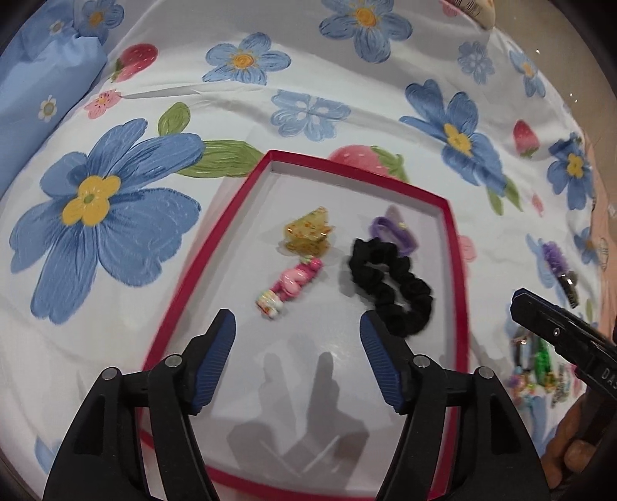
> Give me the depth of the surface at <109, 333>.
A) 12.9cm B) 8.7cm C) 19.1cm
A) 12.9cm
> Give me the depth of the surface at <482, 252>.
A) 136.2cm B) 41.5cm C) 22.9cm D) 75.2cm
C) 22.9cm
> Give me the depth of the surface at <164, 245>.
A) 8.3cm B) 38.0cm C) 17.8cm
C) 17.8cm
